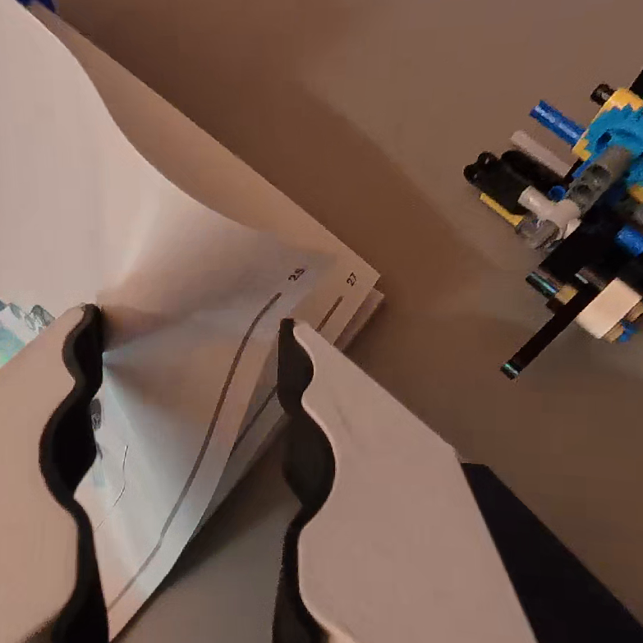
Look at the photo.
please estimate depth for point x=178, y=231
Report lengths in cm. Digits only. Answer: 13.1
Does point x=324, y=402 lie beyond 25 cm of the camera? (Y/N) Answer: N
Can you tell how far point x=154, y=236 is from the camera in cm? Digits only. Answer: 13.2
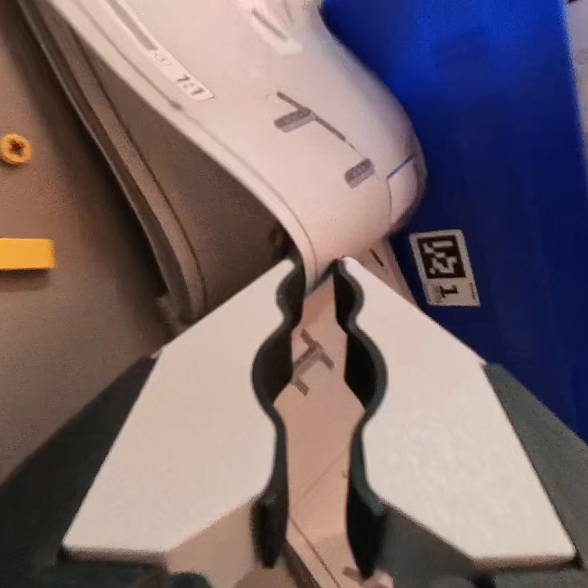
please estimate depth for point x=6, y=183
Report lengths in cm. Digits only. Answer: 14.7
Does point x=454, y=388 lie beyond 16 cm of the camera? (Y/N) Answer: N
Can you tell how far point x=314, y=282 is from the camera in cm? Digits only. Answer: 14.7
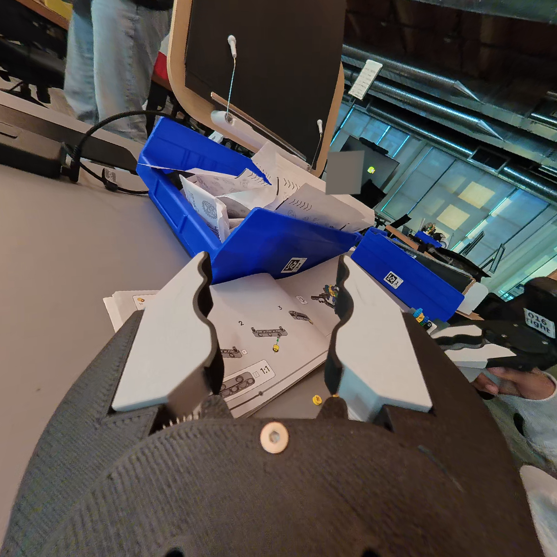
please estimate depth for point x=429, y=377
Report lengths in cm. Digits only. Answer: 6.7
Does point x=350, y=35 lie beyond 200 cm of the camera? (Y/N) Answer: Y
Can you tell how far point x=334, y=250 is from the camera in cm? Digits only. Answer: 39.0
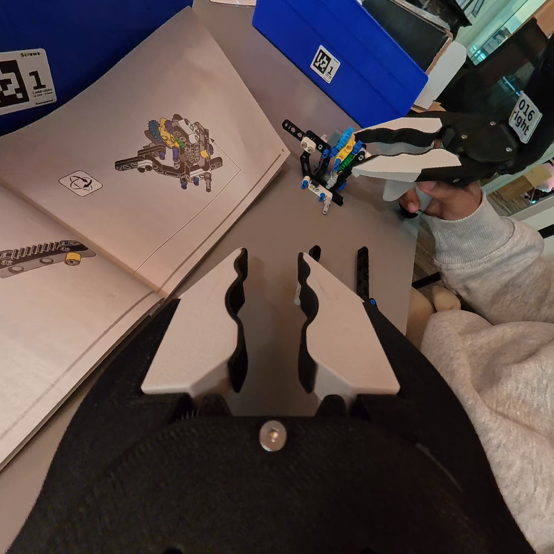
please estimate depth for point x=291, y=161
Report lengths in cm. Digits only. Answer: 27.0
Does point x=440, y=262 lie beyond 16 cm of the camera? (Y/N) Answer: Y
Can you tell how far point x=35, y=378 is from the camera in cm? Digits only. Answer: 9.6
